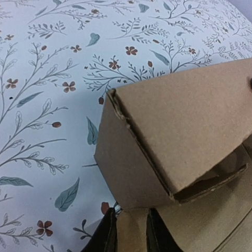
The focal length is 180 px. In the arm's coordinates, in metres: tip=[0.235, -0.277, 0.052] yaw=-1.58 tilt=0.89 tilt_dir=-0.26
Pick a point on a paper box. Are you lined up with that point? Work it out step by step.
Paper box: pixel (191, 121)
Where the gripper would land, going straight down: (113, 209)
Offset right in the picture: about 0.013 m
Offset up in the picture: about 0.042 m
Picture right, in the arm's axes = (cos(yaw), sin(yaw)) = (cos(-1.58), sin(-1.58)) = (-0.009, -1.000)
Picture up, in the arm's axes = (-sin(yaw), cos(yaw)) = (1.000, -0.009)
Move = offset right * picture right + offset up * picture up = 0.013 * (-0.009, -1.000) + 0.042 * (1.000, -0.009) = (0.042, -0.013) m
Goal = tip + move = (0.235, -0.277) + (0.042, -0.013) = (0.277, -0.290) m
Length of the move = sqrt(0.042^2 + (-0.013)^2) = 0.044 m
Lined up (within 0.02 m)? 0.044 >= 0.02, so no
